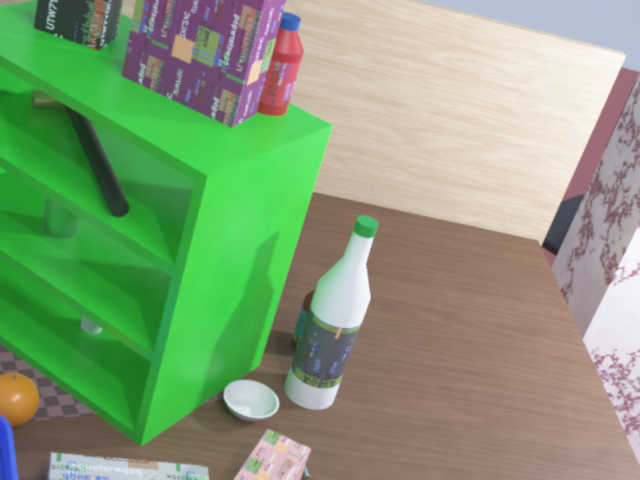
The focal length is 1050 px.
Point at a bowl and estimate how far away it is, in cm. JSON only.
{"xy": [250, 400], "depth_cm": 149.2}
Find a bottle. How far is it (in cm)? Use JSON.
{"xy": [332, 324], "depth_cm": 144.6}
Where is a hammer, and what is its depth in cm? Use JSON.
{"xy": [91, 153], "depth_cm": 136.5}
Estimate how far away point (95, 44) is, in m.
1.370
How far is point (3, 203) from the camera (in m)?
1.491
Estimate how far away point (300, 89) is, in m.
1.987
